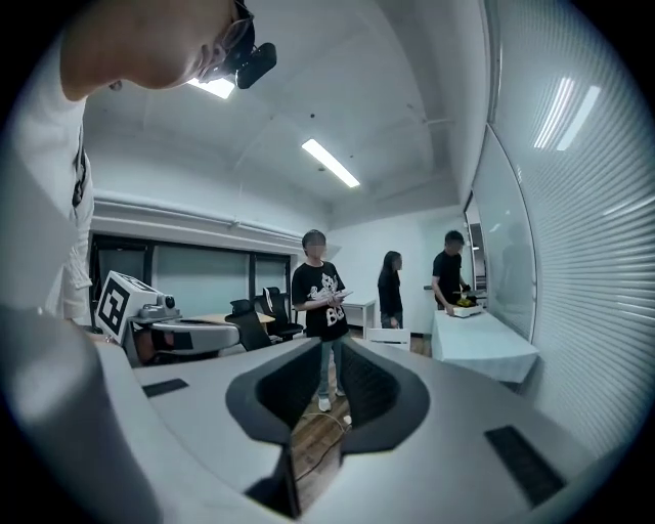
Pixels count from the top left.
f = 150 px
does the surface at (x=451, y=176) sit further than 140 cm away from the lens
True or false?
true

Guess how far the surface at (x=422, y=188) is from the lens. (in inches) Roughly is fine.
108 in

